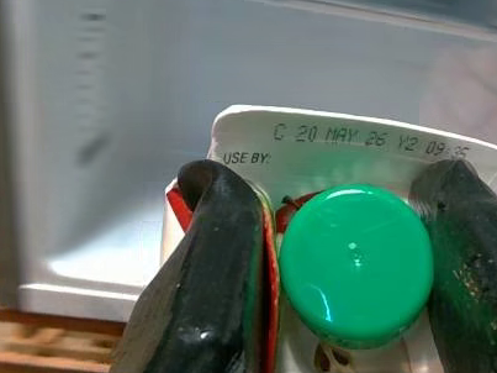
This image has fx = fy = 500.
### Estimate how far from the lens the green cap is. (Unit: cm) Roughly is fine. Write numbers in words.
Eight centimetres.

